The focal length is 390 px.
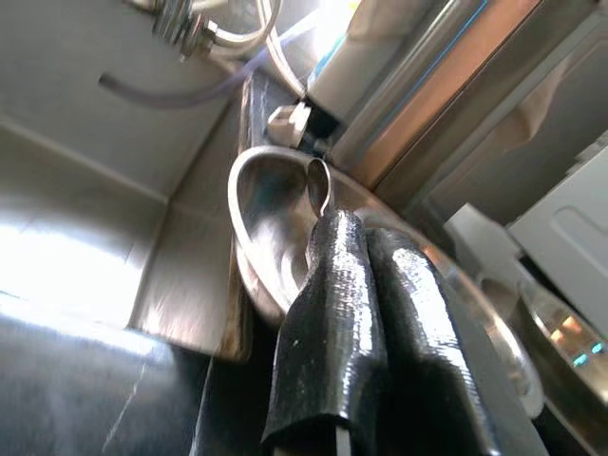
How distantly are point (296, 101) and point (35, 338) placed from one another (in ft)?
1.41

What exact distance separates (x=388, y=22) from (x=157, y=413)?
40.0 centimetres

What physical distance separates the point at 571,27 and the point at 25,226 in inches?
21.93

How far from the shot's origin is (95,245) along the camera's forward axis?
448mm

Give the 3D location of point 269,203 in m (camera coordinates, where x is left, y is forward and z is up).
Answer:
(0.018, 0.195, 0.009)

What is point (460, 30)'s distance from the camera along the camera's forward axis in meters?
0.32

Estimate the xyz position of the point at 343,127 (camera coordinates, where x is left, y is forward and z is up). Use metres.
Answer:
(-0.039, 0.395, 0.097)

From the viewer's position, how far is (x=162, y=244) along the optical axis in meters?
0.44

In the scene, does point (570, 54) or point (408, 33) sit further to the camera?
point (408, 33)

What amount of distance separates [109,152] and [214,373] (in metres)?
0.49

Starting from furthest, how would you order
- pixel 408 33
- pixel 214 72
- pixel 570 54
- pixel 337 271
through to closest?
pixel 214 72 → pixel 408 33 → pixel 570 54 → pixel 337 271

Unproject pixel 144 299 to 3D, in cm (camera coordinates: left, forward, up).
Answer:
(15.7, 37.1, -7.6)

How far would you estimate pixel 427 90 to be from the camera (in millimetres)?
339

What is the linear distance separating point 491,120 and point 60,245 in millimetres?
465

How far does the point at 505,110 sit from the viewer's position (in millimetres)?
349

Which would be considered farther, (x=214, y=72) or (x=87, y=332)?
(x=214, y=72)

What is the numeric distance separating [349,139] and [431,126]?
7.7 cm

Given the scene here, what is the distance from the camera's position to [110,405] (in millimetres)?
102

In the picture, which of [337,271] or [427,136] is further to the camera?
[427,136]

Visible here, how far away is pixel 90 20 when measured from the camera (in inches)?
16.99

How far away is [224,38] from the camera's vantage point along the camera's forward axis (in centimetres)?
36.5

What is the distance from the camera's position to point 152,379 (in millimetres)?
113

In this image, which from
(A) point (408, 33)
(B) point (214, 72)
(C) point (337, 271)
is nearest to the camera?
(C) point (337, 271)
